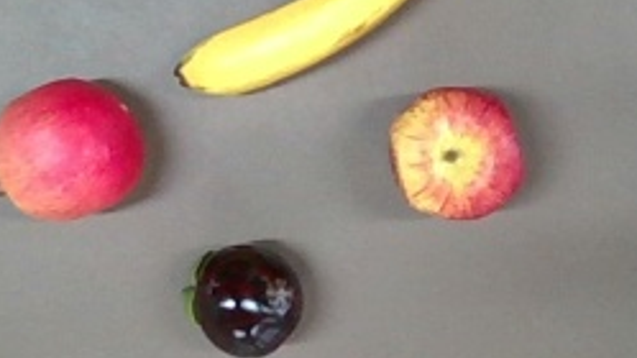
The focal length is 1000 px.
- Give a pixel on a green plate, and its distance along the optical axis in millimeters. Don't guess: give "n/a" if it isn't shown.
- n/a
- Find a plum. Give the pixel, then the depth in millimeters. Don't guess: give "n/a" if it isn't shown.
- x=249, y=297, 525 mm
